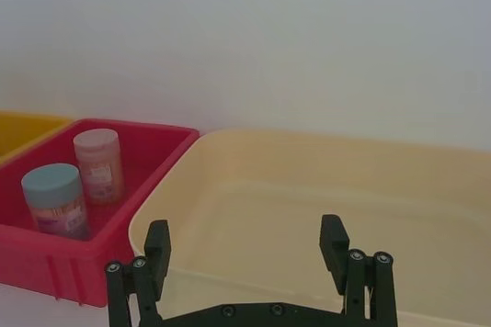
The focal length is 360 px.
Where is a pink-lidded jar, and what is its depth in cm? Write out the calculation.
Location: (97, 148)
Opposite edges: (94, 129), (106, 203)
Span in the image = √((106 - 94)² + (203 - 129)²) = 75 px
Real span ≈ 8.9 cm
Depth = focal length · real span / span in the image = 360 · 8.9 / 75 = 42.7 cm
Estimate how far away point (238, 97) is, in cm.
45.2
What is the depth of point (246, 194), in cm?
45.1
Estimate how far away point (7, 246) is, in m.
0.29
